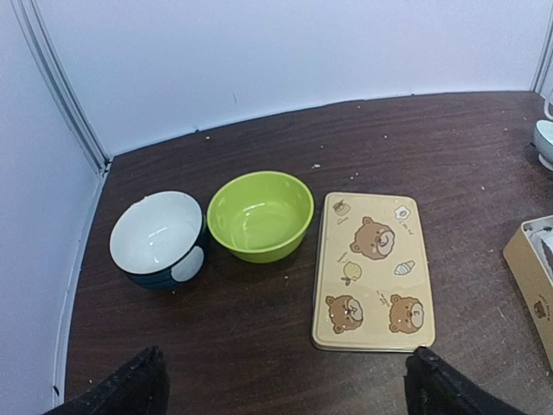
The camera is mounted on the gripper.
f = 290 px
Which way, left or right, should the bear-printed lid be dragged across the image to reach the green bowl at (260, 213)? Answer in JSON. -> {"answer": "left"}
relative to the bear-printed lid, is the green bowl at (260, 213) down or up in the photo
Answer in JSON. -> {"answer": "up"}
